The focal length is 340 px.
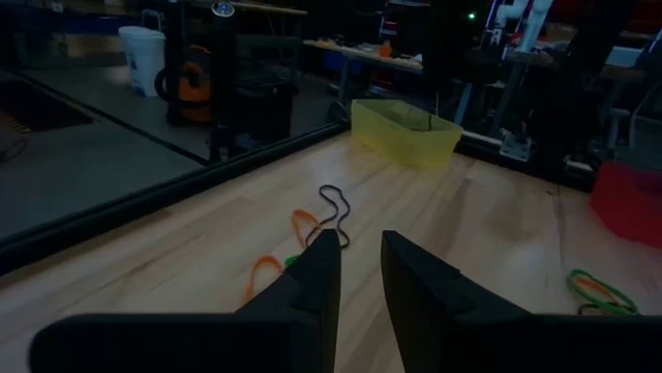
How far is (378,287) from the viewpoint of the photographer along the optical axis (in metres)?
0.30

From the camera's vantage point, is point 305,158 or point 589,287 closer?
point 589,287

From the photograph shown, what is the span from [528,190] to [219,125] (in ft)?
6.05

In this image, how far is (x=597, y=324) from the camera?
1.39 inches

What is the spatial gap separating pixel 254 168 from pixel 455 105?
247.8cm

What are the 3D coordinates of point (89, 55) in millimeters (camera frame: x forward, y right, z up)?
(3744, -2755, 1515)

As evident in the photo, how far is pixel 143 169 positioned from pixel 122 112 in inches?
46.60

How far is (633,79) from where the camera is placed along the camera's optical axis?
2100 mm

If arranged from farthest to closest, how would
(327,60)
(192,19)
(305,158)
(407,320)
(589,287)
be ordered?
(327,60)
(192,19)
(305,158)
(589,287)
(407,320)

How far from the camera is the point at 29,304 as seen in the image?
0.24m

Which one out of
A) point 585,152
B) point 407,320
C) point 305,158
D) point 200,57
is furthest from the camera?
point 200,57

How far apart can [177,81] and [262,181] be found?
8.711 feet

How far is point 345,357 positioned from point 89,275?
0.699 feet

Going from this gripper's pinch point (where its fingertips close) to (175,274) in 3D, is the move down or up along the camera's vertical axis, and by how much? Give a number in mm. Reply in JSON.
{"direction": "down", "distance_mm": 52}

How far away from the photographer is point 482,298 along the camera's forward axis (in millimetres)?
63

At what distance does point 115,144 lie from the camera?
2.33 metres

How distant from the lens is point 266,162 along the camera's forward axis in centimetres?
49.0

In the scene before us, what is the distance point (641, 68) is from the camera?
6.771 feet

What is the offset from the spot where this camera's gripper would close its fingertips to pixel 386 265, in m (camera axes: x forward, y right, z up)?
(-0.014, 0.005, -0.003)

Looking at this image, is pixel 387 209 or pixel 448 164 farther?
pixel 448 164

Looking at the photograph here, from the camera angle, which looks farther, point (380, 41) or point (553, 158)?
point (380, 41)

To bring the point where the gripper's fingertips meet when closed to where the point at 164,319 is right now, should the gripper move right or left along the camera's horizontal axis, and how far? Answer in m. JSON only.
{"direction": "left", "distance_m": 0.028}

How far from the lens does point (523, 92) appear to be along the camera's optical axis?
7.117ft

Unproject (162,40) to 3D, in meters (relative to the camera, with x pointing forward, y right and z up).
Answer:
(3.124, -1.603, 1.397)

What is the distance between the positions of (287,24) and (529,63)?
2.29 m

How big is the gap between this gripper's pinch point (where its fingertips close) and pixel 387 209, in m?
0.32

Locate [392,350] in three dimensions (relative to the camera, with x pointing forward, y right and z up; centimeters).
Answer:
(24.4, 4.3, -11.8)
